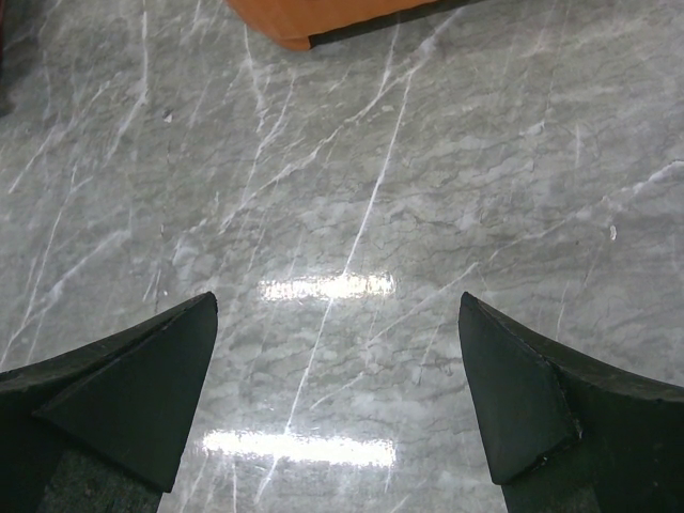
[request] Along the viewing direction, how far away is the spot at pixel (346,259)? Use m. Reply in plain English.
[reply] The distance from the camera to the spot at pixel (346,259) comes out to 0.303 meters.
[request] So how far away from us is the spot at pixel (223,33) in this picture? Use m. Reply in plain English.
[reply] The spot at pixel (223,33) sits 0.376 meters from the camera.
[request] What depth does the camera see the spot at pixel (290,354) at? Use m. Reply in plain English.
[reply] The spot at pixel (290,354) lies at roughly 0.303 meters from the camera.
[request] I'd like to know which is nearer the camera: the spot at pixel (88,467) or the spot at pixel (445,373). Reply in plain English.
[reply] Checking the spot at pixel (88,467) against the spot at pixel (445,373), the one with less depth is the spot at pixel (88,467).
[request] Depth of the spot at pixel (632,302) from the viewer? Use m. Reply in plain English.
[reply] In camera coordinates, the spot at pixel (632,302) has a depth of 0.246 meters.
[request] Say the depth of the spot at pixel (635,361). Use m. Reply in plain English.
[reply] Measured from the camera, the spot at pixel (635,361) is 0.240 meters away.
